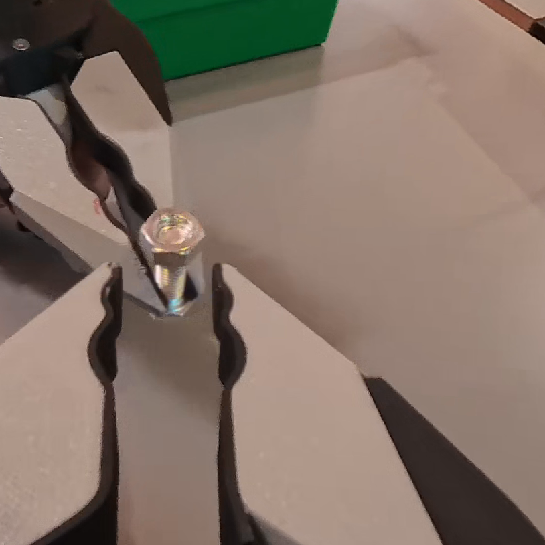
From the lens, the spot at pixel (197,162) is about 364 mm away.
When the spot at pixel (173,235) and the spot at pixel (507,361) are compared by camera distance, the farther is the spot at pixel (507,361).
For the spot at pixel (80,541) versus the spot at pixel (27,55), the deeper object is the spot at pixel (27,55).
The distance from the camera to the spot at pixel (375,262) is 321 mm.
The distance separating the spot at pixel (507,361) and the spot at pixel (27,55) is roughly 255 mm.
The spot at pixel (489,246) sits 340 mm from the camera.
